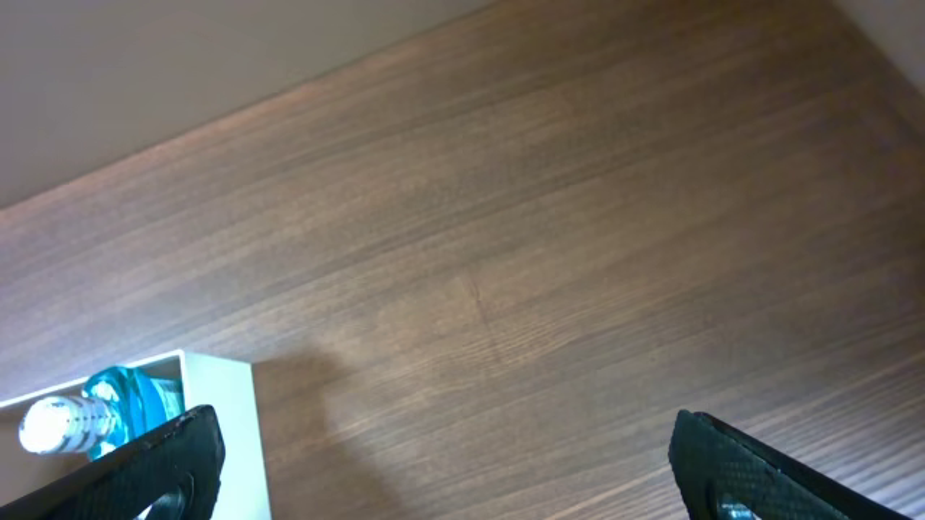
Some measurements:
<question>Please say if the bottle at (130,402) is on the left or right of the tool.</question>
<answer>left</answer>
<question>How far does the hand need to go straight ahead to be even with the bottle at (130,402)? I need it in inches. Leave out the unit.</question>
<answer>6.7</answer>
